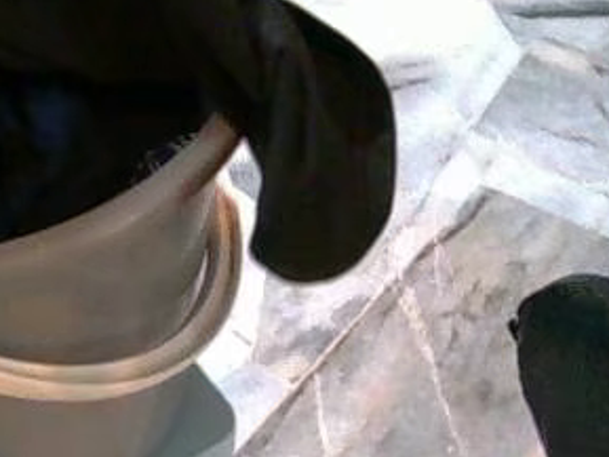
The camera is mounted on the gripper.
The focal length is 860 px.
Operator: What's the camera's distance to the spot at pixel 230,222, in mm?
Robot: 475
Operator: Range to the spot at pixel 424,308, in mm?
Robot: 988
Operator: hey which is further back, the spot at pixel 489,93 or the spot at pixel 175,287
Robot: spot at pixel 489,93
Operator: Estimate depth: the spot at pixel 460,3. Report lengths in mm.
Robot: 1398
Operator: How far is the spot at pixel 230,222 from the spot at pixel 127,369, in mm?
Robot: 127
